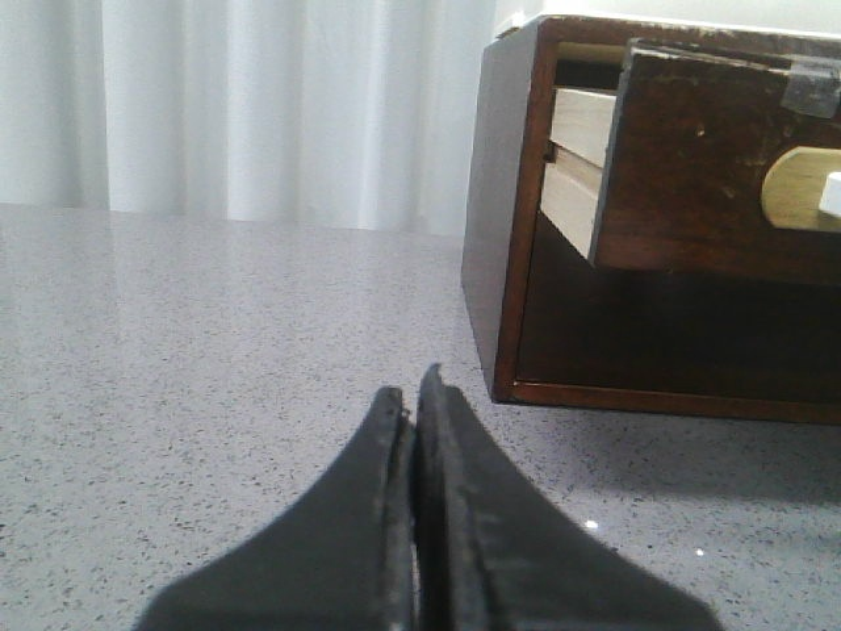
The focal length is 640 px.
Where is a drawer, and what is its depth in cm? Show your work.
Pixel: (693, 167)
Endpoints: (688, 271), (705, 48)
Apparent size = sqrt((705 - 688)^2 + (271 - 48)^2) = 224 px
Physical size: about 7.7 cm
Distance from the camera = focal length * physical size / apparent size = 640 * 7.7 / 224 = 22.0 cm
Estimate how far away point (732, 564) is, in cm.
26.0
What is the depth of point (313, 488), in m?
0.084
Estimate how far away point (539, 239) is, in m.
0.345
